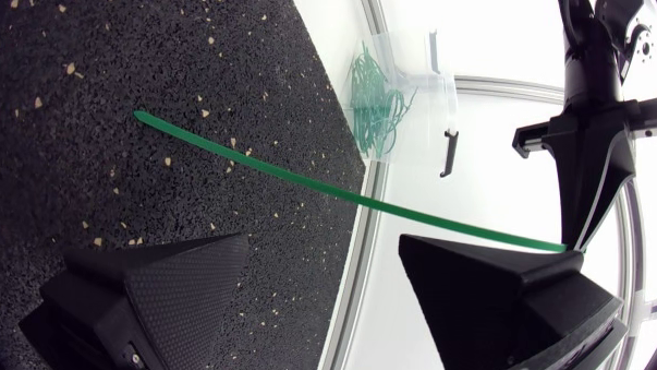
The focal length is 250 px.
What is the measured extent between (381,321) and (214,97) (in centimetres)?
50.7

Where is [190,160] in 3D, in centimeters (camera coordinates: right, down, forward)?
(-8.2, -1.4, 13.0)

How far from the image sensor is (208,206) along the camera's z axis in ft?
0.482

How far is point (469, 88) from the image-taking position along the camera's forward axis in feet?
2.036

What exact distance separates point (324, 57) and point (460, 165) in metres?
0.436

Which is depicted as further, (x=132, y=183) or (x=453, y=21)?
(x=453, y=21)

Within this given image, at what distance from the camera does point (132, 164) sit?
9.5cm

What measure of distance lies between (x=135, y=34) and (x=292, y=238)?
224 mm

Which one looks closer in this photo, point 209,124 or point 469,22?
point 209,124

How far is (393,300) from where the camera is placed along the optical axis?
0.474 meters

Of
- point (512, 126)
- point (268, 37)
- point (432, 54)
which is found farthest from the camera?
point (512, 126)

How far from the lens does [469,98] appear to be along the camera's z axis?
0.632 m

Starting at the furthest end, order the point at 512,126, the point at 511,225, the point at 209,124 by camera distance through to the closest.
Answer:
the point at 512,126 > the point at 511,225 > the point at 209,124

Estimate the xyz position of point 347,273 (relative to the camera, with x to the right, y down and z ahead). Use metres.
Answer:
(0.038, 0.180, 0.481)

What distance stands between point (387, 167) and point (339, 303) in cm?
33.5

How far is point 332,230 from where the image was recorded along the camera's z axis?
35.4 centimetres

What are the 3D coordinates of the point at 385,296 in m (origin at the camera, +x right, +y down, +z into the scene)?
(0.121, 0.239, 0.485)

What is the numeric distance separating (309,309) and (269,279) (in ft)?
0.388

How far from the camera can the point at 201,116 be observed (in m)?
0.134

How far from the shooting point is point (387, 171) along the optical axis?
0.594 m

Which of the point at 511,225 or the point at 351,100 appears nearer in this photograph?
the point at 351,100

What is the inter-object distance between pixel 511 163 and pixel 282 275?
1.961ft

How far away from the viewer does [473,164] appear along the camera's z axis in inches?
21.44
